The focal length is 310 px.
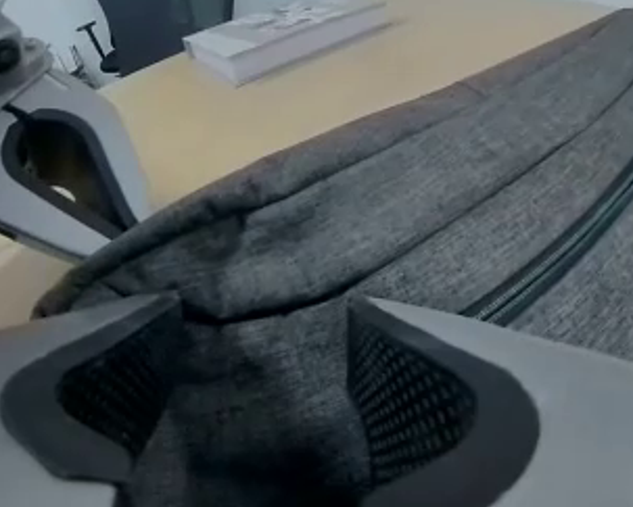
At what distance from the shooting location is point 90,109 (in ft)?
0.431

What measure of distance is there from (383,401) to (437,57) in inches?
13.44

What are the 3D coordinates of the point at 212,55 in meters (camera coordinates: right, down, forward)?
(-0.126, -0.239, 0.318)

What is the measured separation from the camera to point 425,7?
0.414 meters

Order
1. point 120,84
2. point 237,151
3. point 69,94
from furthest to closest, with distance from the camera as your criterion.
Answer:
point 120,84 > point 237,151 > point 69,94

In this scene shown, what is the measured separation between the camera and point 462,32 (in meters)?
0.331

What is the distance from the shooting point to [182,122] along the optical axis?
276mm

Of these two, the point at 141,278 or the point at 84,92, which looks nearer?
the point at 141,278

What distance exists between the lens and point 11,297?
16.3 cm

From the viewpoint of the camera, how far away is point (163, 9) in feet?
1.999

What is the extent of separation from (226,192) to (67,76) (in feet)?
0.411

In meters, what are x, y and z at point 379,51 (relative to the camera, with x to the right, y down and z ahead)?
(0.083, -0.232, 0.321)

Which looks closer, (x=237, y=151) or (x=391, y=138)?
(x=391, y=138)

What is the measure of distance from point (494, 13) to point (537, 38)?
11.7 cm

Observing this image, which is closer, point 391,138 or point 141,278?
point 141,278

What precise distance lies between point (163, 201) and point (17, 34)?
146 millimetres

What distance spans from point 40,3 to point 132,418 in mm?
2769

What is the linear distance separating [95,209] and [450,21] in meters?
0.488

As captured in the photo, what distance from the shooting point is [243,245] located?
11.9 centimetres

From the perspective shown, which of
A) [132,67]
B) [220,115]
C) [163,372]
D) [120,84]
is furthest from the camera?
[132,67]

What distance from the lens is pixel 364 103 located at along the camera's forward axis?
255 mm

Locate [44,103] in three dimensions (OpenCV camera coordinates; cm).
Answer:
(-14.0, -6.8, 11.2)

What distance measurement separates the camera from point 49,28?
1357mm
